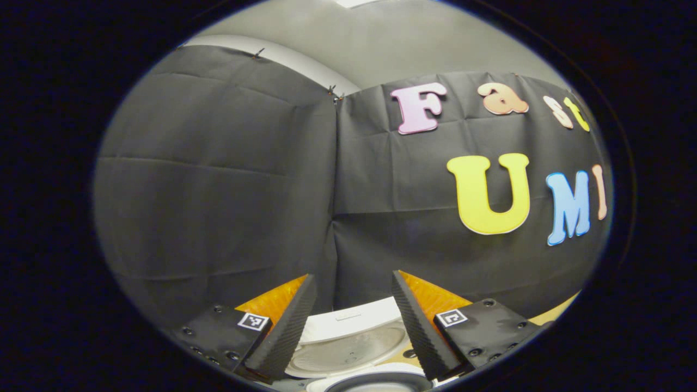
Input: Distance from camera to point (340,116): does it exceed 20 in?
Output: yes
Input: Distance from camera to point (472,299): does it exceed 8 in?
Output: yes
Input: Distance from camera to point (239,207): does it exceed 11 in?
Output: yes
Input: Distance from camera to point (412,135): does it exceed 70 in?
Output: no
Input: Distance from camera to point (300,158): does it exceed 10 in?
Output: yes
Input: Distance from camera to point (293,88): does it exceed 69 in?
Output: no
